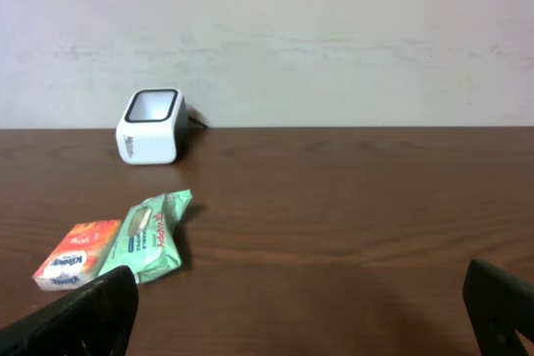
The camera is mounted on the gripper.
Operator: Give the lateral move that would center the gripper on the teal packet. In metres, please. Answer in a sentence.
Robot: I'd say 0.139 metres to the left.
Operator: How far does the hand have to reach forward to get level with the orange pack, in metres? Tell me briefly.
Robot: 0.148 metres forward.
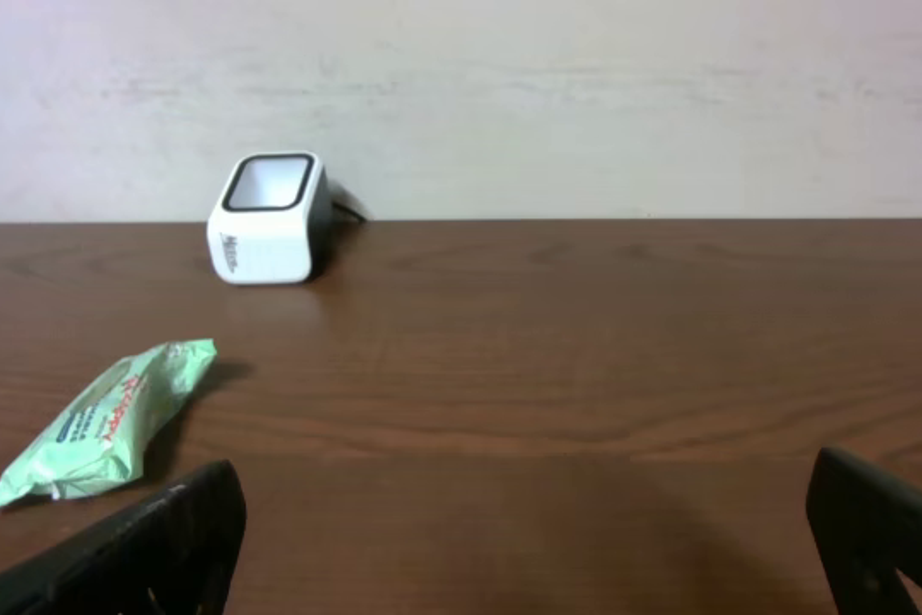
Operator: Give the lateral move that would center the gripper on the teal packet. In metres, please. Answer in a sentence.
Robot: I'd say 0.226 metres to the left.
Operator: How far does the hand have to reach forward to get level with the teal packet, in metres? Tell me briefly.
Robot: 0.152 metres forward.
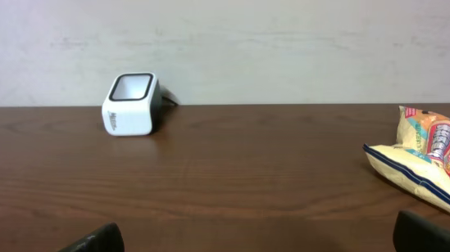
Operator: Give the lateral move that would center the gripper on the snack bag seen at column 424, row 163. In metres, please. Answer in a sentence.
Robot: I'd say 0.210 metres to the right.
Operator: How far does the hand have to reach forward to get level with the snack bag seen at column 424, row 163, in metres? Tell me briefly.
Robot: 0.215 metres forward.
